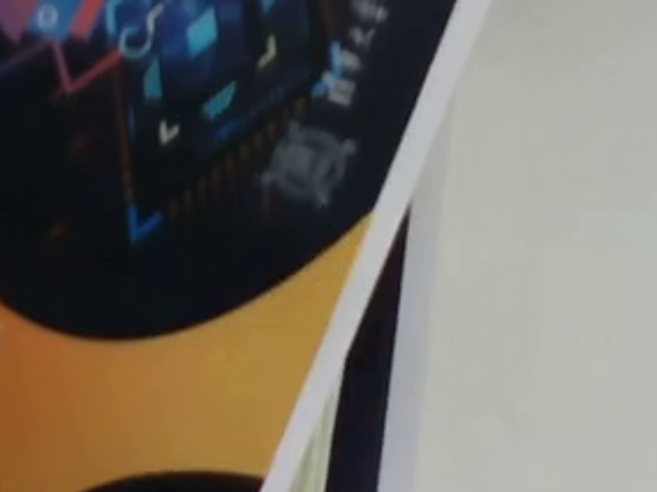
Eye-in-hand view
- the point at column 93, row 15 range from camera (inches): 10.3
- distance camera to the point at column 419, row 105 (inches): 9.8
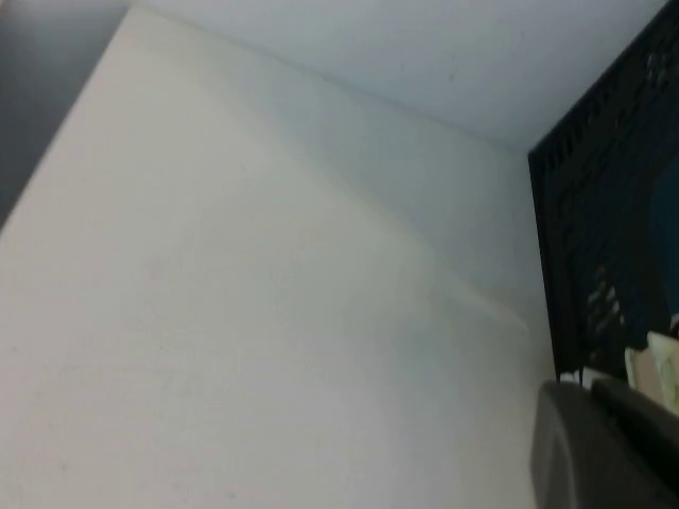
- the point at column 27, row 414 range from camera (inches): 12.6
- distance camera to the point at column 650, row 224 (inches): 17.2
